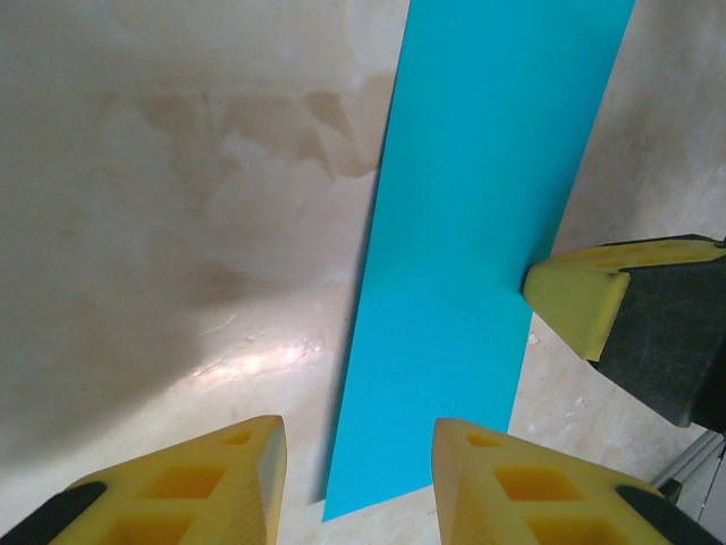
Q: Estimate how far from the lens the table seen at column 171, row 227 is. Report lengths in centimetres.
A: Approx. 9.3 centimetres.
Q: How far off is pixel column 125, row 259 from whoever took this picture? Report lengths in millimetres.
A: Approx. 89 millimetres.
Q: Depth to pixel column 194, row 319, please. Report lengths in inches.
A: Approx. 4.0 inches.
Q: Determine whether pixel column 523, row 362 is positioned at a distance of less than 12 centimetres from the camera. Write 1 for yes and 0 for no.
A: 0
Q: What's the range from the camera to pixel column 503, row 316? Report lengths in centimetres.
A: Approx. 17.7 centimetres.
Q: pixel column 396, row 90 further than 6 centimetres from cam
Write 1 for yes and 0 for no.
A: 1
